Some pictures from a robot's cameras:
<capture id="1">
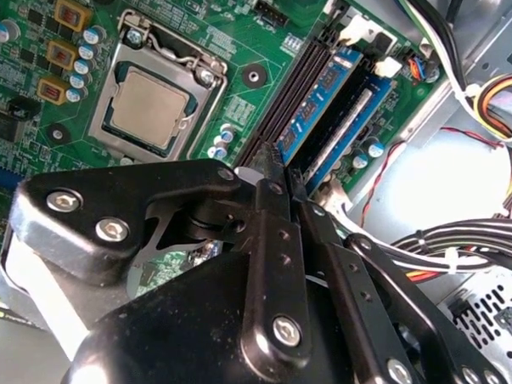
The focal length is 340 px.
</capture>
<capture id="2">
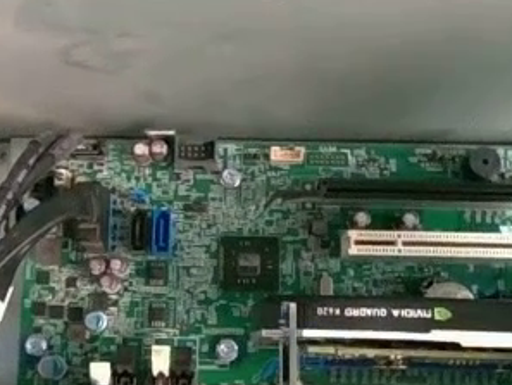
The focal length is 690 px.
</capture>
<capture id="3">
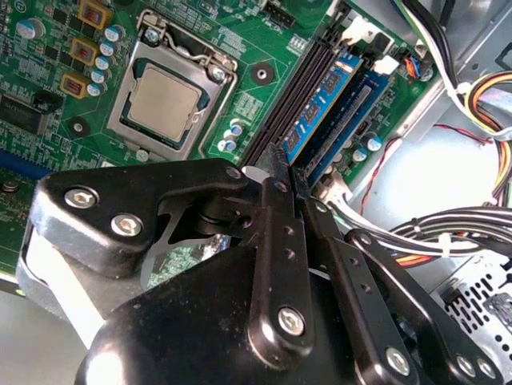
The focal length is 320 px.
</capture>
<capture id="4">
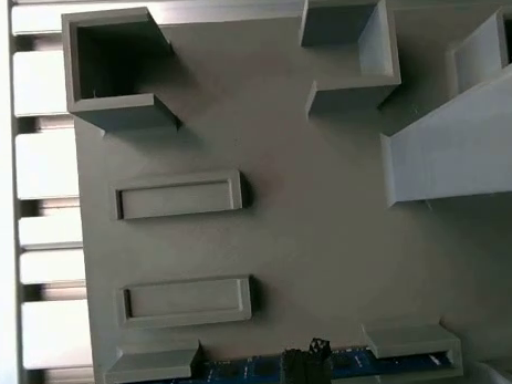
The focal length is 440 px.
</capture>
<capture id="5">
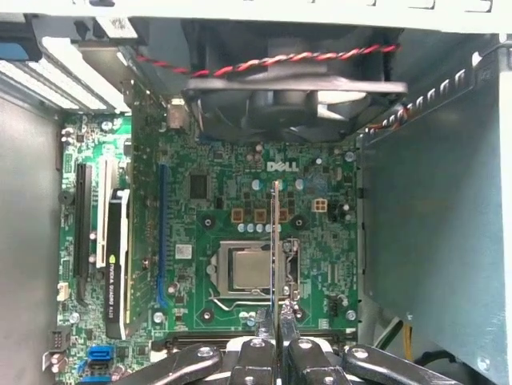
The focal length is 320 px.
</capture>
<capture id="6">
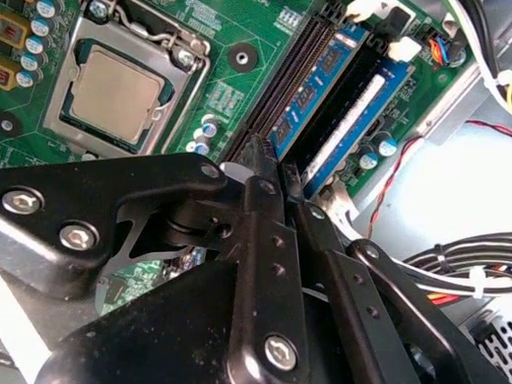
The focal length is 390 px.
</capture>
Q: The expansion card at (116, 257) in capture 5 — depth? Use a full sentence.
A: The expansion card at (116, 257) in capture 5 has a depth from the camera of 187 mm.
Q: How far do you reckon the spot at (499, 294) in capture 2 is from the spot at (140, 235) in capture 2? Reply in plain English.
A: Straight-line distance, the spot at (499, 294) in capture 2 to the spot at (140, 235) in capture 2: 91 mm.
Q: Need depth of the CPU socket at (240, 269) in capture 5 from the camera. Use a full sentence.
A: Looking through the camera, the CPU socket at (240, 269) in capture 5 is about 252 mm away.
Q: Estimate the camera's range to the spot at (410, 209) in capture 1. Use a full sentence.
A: The distance between the lens and the spot at (410, 209) in capture 1 is 218 mm.
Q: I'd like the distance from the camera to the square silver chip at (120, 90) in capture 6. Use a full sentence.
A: The distance between the camera and the square silver chip at (120, 90) in capture 6 comes out to 152 mm.
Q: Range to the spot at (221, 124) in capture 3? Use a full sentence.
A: The estimated depth of the spot at (221, 124) in capture 3 from the camera is 174 mm.
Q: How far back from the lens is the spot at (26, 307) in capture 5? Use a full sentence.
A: From the look of it, the spot at (26, 307) in capture 5 is 218 mm from the camera.
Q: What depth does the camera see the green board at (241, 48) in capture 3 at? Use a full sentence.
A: The photo places the green board at (241, 48) in capture 3 at a depth of 155 mm.
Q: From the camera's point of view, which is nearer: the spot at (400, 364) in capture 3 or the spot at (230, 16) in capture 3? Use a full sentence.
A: Measured from the camera, the closer of the spot at (400, 364) in capture 3 and the spot at (230, 16) in capture 3 is the spot at (400, 364) in capture 3.
